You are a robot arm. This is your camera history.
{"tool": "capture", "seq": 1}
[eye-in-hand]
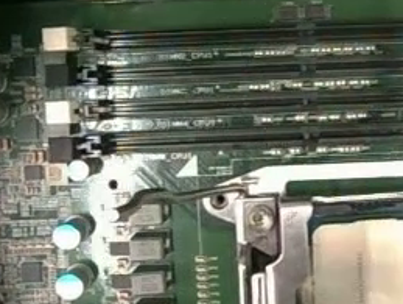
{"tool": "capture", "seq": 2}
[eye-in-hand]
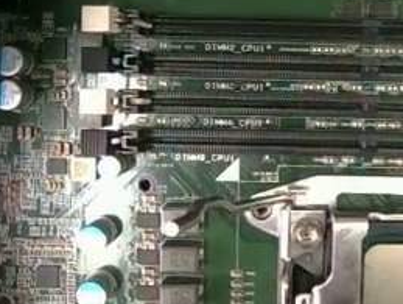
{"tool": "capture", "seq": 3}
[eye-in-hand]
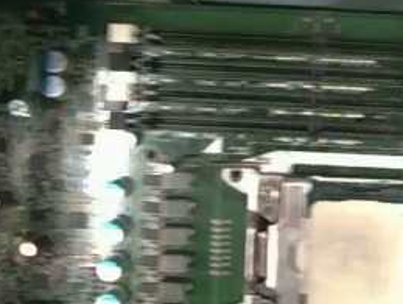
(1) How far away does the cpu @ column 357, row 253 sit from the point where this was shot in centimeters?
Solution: 22.7 cm.
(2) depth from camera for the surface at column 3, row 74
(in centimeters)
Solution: 24.5 cm.
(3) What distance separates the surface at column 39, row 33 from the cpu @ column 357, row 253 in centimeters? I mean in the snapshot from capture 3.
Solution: 14.6 cm.
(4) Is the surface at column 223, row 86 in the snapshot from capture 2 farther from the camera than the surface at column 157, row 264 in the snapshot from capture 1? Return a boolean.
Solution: False
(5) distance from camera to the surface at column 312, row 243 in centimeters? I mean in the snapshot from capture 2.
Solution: 17.0 cm.
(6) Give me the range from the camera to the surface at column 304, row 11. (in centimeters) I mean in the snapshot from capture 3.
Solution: 22.7 cm.
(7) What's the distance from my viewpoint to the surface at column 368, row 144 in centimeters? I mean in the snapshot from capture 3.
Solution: 22.9 cm.
